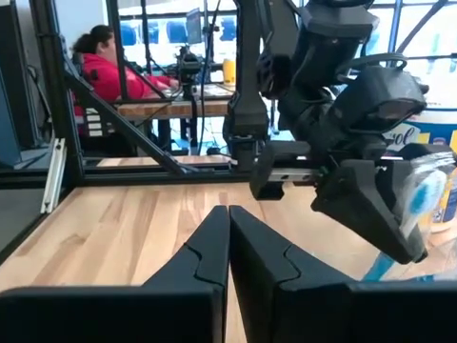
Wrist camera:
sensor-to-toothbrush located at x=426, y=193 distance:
9 inches
